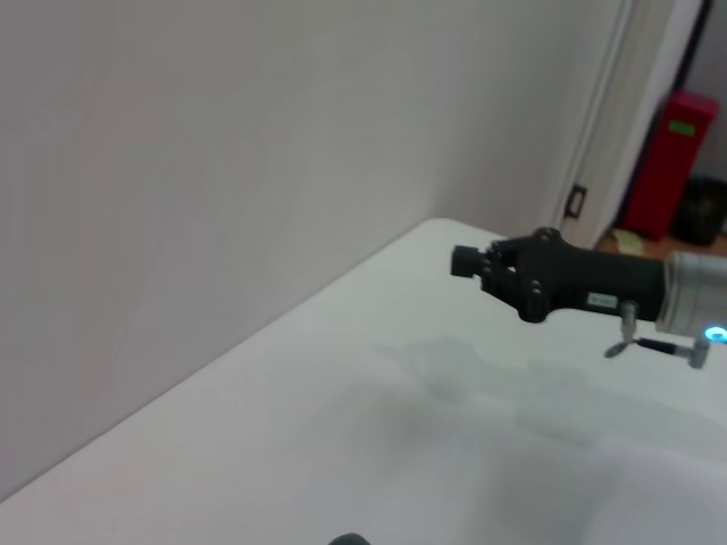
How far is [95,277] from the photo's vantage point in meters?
0.41

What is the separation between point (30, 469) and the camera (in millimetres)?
405

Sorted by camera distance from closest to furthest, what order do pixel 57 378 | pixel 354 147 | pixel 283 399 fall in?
pixel 57 378 < pixel 283 399 < pixel 354 147

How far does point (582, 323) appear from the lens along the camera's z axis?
659 millimetres

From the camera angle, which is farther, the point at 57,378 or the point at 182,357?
the point at 182,357

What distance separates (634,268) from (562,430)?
0.455 ft

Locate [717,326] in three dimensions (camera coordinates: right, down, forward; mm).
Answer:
(217, 31, 420)

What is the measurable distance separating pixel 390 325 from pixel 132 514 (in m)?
0.28

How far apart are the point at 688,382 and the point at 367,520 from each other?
0.34 metres

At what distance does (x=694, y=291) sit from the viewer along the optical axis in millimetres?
422

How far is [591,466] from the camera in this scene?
0.48m

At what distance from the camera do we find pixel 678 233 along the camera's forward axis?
2.03 m

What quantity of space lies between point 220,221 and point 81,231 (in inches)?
4.57

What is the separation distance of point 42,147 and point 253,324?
250mm

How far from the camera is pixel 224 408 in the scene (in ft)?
1.56

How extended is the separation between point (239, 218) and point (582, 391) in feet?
0.99

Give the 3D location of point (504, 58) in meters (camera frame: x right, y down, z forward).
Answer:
(0.180, -0.262, 0.841)

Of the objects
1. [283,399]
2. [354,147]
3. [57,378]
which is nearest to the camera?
[57,378]

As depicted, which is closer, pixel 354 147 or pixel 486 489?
pixel 486 489

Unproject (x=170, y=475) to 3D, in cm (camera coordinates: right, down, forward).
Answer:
(-11.0, 12.0, 41.7)

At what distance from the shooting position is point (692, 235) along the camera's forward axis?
201.1 cm

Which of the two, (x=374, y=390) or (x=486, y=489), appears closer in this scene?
(x=486, y=489)

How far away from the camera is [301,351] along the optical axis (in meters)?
0.55
